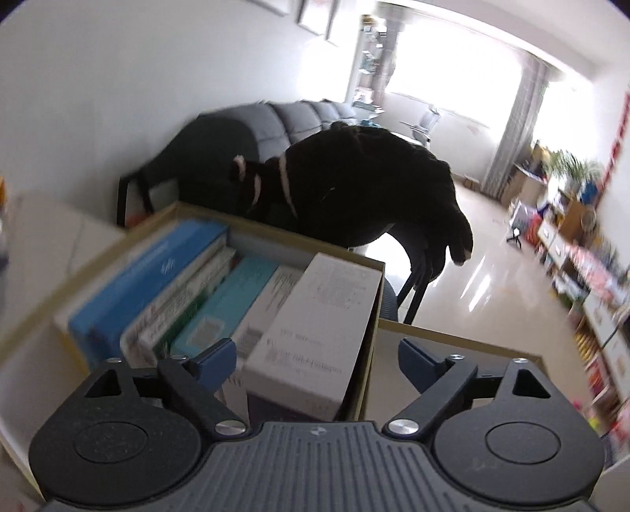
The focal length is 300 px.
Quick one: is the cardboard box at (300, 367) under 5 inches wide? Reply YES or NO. YES
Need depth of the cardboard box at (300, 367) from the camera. Somewhere near 16.4 centimeters.
